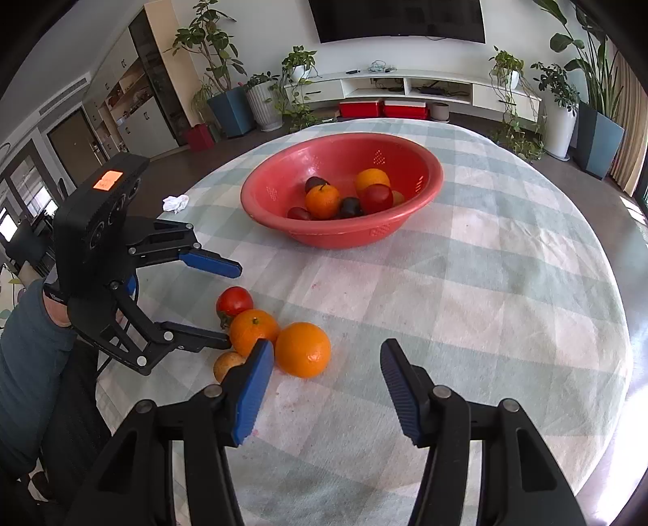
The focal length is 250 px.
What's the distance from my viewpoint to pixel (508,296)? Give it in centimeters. 16.1 cm.
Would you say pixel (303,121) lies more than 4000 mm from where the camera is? no
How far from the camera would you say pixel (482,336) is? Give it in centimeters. Maybe 15.0 cm.
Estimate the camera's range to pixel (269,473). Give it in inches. It's roughly 4.9 in from the lens.
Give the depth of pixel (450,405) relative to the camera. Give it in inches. It's about 2.6 in away.
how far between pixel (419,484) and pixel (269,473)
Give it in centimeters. Best guess: 9.5 cm.
